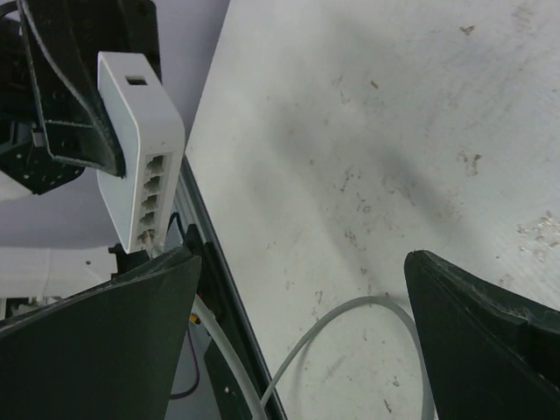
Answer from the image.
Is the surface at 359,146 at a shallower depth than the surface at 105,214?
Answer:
yes
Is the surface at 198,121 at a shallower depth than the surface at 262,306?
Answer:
no
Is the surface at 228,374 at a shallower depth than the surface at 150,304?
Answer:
no
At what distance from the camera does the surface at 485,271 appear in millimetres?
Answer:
approximately 243mm
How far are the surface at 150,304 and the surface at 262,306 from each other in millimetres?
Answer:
approximately 398mm
